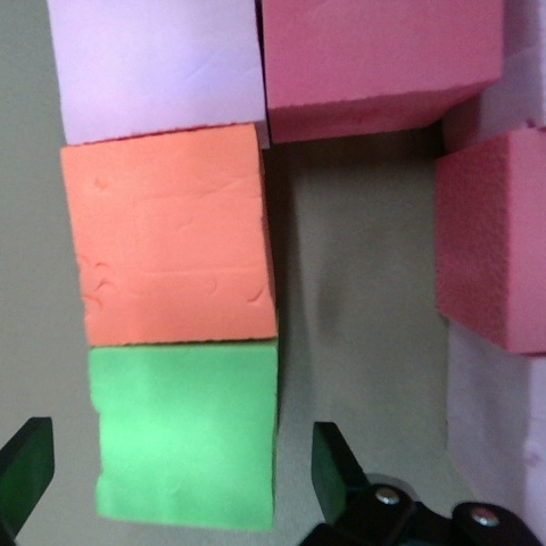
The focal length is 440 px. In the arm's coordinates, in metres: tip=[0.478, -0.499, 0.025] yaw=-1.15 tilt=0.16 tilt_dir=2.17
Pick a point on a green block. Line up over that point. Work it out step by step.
Green block: at (187, 410)
Going straight down, the gripper lands at: (184, 444)
Offset right in the picture ≈ 0.008 m
Offset up in the picture ≈ 0.026 m
Picture right, in the arm's axes = (cos(yaw), sin(yaw)) = (cos(-1.15), sin(-1.15)) = (0.408, -0.913)
Picture up, in the arm's axes = (-sin(yaw), cos(yaw)) = (0.913, 0.408)
Move = offset right · picture right + offset up · picture up = 0.008 · (0.408, -0.913) + 0.026 · (0.913, 0.408) = (0.027, 0.003) m
Goal = tip + move = (0.478, -0.499) + (0.027, 0.003) = (0.505, -0.496) m
Length of the move = √(0.027² + 0.003²) = 0.027 m
Lined up to begin with (within 0.02 m)? 0.027 ≥ 0.02, so no
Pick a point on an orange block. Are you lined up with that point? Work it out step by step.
Orange block: at (168, 211)
Going straight down, the gripper lands at: (184, 444)
Offset right in the picture ≈ 0.003 m
Offset up in the picture ≈ 0.085 m
Picture right, in the arm's axes = (cos(yaw), sin(yaw)) = (cos(-1.15), sin(-1.15)) = (0.408, -0.913)
Picture up, in the arm's axes = (-sin(yaw), cos(yaw)) = (0.913, 0.408)
Move = offset right · picture right + offset up · picture up = 0.003 · (0.408, -0.913) + 0.085 · (0.913, 0.408) = (0.079, 0.032) m
Goal = tip + move = (0.478, -0.499) + (0.079, 0.032) = (0.557, -0.467) m
Length of the move = √(0.079² + 0.032²) = 0.085 m
Lined up (within 0.02 m)? 0.085 ≥ 0.02, so no
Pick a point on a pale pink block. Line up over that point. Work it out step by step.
Pale pink block: at (166, 65)
Going straight down, the gripper lands at: (184, 444)
Offset right in the picture ≈ 0.004 m
Offset up in the picture ≈ 0.125 m
Picture right, in the arm's axes = (cos(yaw), sin(yaw)) = (cos(-1.15), sin(-1.15)) = (0.408, -0.913)
Picture up, in the arm's axes = (-sin(yaw), cos(yaw)) = (0.913, 0.408)
Move = offset right · picture right + offset up · picture up = 0.004 · (0.408, -0.913) + 0.125 · (0.913, 0.408) = (0.116, 0.047) m
Goal = tip + move = (0.478, -0.499) + (0.116, 0.047) = (0.594, -0.452) m
Length of the move = √(0.116² + 0.047²) = 0.125 m
Lined up to begin with (within 0.02 m)? 0.125 ≥ 0.02, so no
